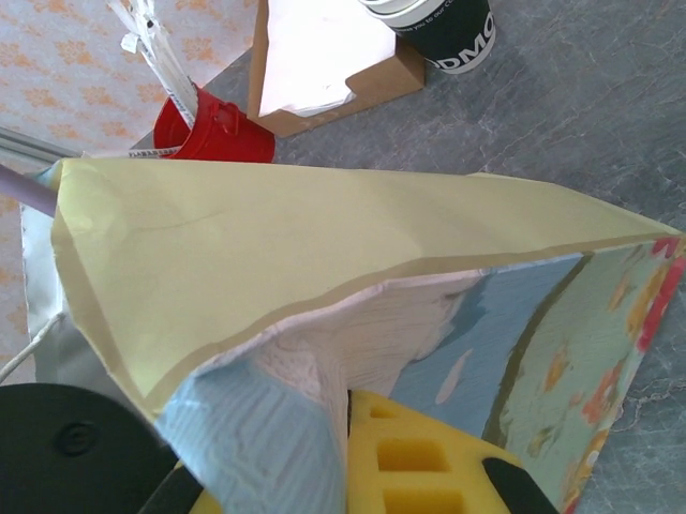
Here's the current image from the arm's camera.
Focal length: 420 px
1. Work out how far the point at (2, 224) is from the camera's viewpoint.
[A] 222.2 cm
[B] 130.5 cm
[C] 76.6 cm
[C] 76.6 cm
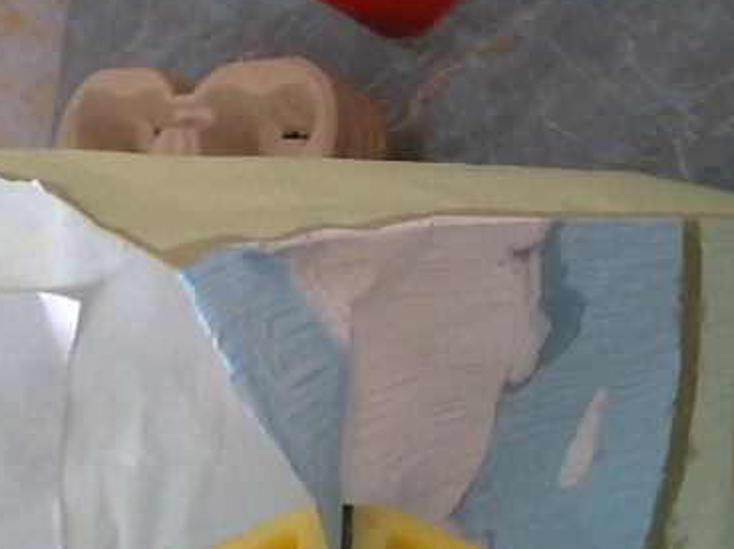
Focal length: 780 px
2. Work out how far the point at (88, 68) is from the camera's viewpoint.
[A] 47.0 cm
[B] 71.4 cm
[B] 71.4 cm
